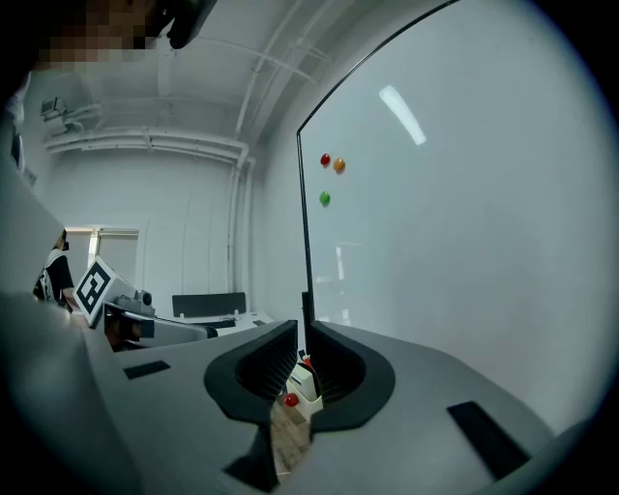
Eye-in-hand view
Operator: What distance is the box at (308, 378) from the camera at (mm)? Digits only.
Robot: 227
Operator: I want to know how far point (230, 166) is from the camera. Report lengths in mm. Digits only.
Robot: 1867
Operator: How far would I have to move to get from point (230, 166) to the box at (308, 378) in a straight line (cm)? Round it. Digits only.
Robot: 248
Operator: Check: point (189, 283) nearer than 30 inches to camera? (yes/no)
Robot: No.
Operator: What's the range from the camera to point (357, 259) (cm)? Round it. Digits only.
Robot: 26
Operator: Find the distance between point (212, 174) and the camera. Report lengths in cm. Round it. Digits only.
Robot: 170
